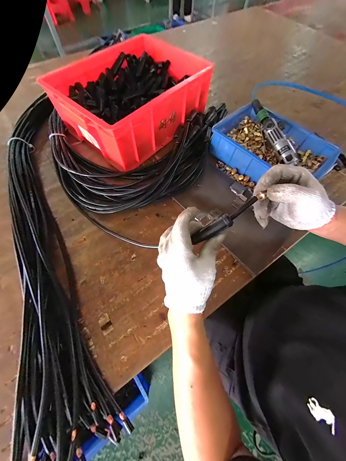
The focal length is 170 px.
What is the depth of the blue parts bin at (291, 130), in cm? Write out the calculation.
Endpoints: (217, 123), (324, 176)
Actual size ≈ 34.3 cm
Apparent size = √((324 - 217)² + (176 - 123)²) = 119 px
Distance from the camera = focal length · actual size / apparent size = 170 · 34.3 / 119 = 49.0 cm
